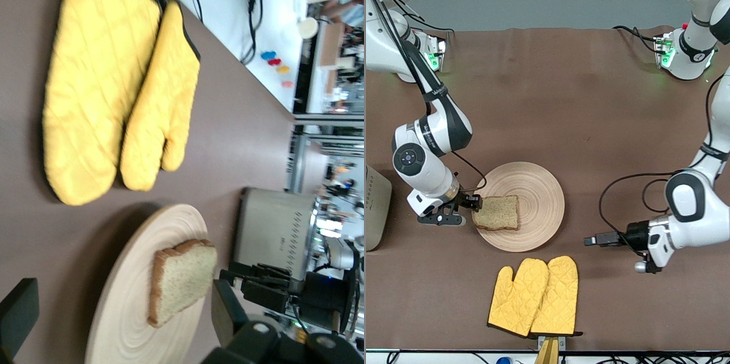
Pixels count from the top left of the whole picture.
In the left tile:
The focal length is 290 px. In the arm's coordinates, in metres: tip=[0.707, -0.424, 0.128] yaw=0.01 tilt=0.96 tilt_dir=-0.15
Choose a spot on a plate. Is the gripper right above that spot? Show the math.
Plate: pixel (126, 318)
Where the gripper would land: (1, 244)
Gap right in the picture ≈ 0.146 m
Gap up in the picture ≈ -0.156 m
Picture right, in the arm's axes = (cos(yaw), sin(yaw)) = (cos(0.01), sin(0.01)) = (1.000, 0.010)
Picture up, in the arm's axes = (-sin(yaw), cos(yaw)) = (-0.010, 1.000)
Move = gap right × picture right + gap up × picture up = 0.146 × (1.000, 0.010) + (-0.156) × (-0.010, 1.000) = (0.148, -0.155) m
Goal = tip + move = (0.707, -0.424) + (0.148, -0.155) = (0.855, -0.579) m
Length of the move = √(0.148² + (-0.155)²) = 0.214 m
Lined up (within 0.02 m)? 0.214 ≥ 0.02, so no
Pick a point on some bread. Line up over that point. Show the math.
Bread: pixel (185, 281)
Where the gripper would land: (1, 244)
Gap right in the picture ≈ 0.251 m
Gap up in the picture ≈ -0.144 m
Picture right, in the arm's axes = (cos(yaw), sin(yaw)) = (cos(0.01), sin(0.01)) = (1.000, 0.010)
Picture up, in the arm's axes = (-sin(yaw), cos(yaw)) = (-0.010, 1.000)
Move = gap right × picture right + gap up × picture up = 0.251 × (1.000, 0.010) + (-0.144) × (-0.010, 1.000) = (0.252, -0.141) m
Goal = tip + move = (0.707, -0.424) + (0.252, -0.141) = (0.959, -0.565) m
Length of the move = √(0.252² + (-0.141)²) = 0.289 m
Lined up before the move (within 0.02 m)? 0.289 ≥ 0.02, so no
